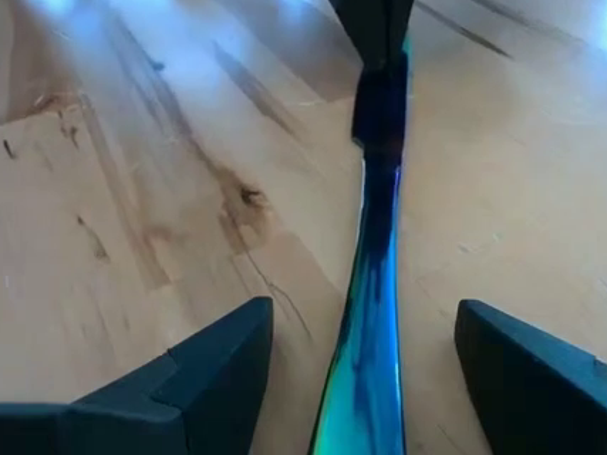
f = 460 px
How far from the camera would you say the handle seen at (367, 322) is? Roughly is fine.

Roughly 4 in.

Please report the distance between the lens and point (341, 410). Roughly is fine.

4 in from the camera.

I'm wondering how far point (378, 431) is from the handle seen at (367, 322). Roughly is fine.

Straight line: 1 in.

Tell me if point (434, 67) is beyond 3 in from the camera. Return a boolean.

true

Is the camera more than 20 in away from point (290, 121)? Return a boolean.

false

